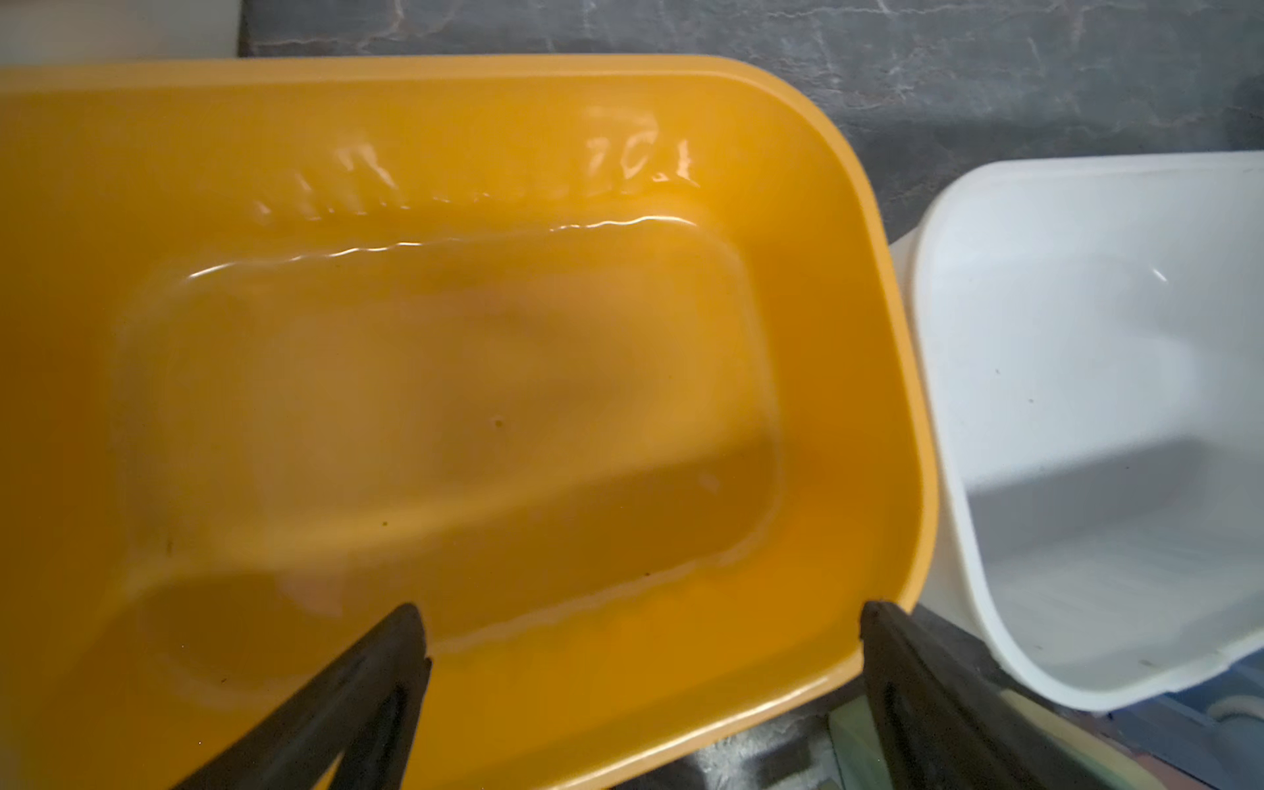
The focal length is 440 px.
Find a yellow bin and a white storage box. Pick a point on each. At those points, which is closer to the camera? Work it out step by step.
Yellow bin: pixel (463, 336), depth: about 16.1 cm
White storage box: pixel (1081, 278), depth: about 23.6 cm
Compare the depths: 16.1 < 23.6
Answer: yellow bin
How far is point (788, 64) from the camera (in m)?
0.211
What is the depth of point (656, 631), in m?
0.143
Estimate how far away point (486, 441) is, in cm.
15.9
